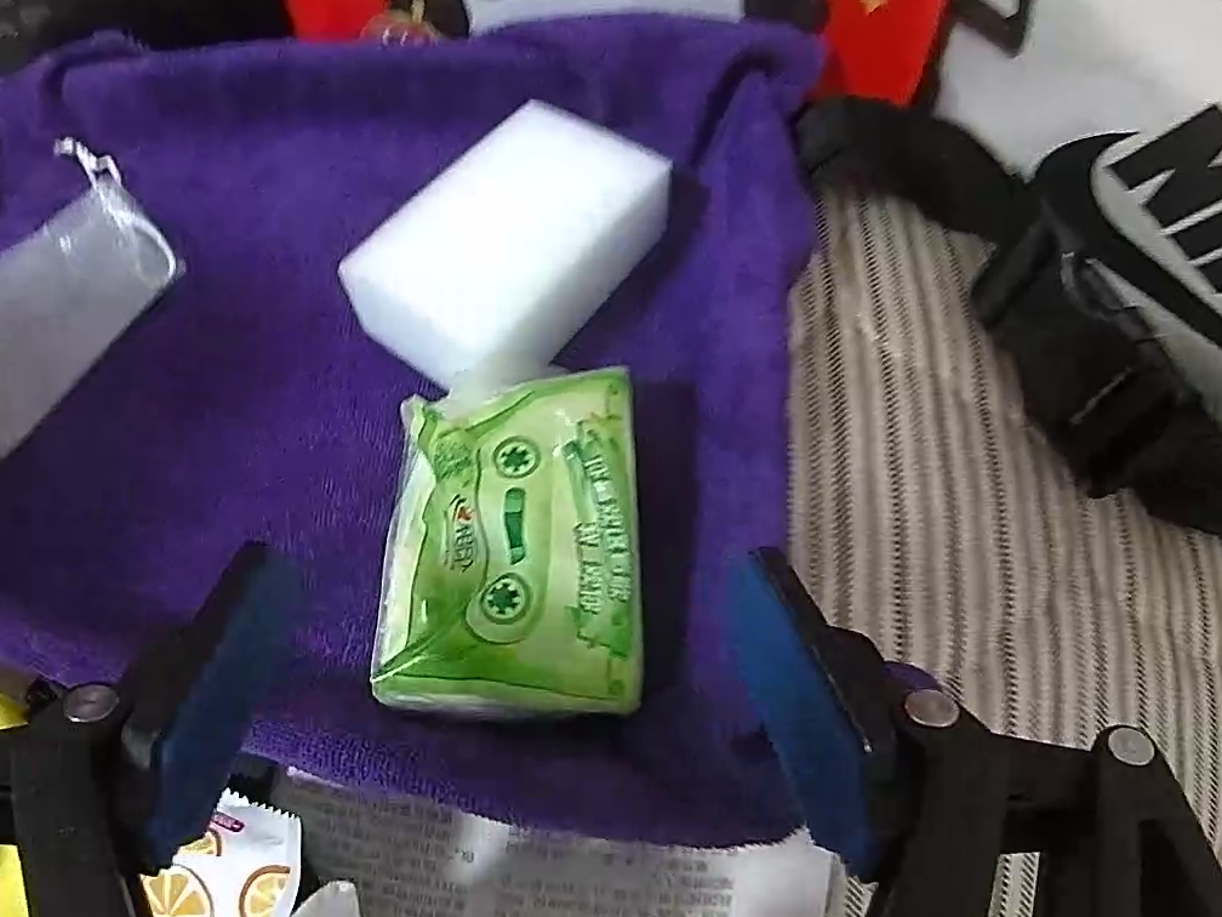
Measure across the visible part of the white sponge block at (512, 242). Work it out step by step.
True span ≈ 5.6 cm
Opposite edges: (437, 177), (594, 313)
Span in the image = sqrt((594 - 437)^2 + (313 - 177)^2) = 208 px
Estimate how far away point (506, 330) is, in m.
0.170
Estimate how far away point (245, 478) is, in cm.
19.0
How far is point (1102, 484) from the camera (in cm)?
16.0
